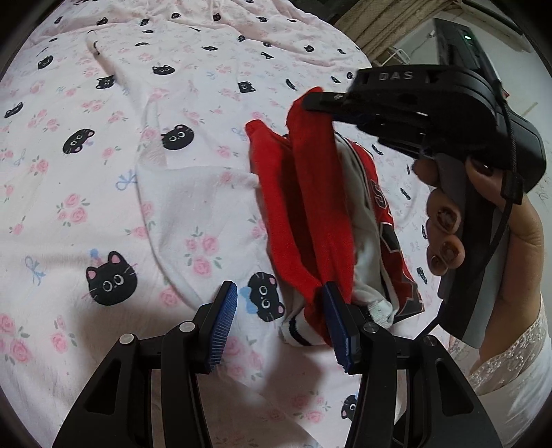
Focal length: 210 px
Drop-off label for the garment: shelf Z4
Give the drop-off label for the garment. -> Shelf Z4
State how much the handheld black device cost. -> The photo doesn't show what the device cost, so I can't tell.
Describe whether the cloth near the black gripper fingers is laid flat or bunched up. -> Bunched up
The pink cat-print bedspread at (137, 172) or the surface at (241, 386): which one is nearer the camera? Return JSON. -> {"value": "surface at (241, 386)"}
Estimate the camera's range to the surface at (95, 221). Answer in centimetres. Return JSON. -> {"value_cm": 9.2}
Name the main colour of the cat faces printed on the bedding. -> Black
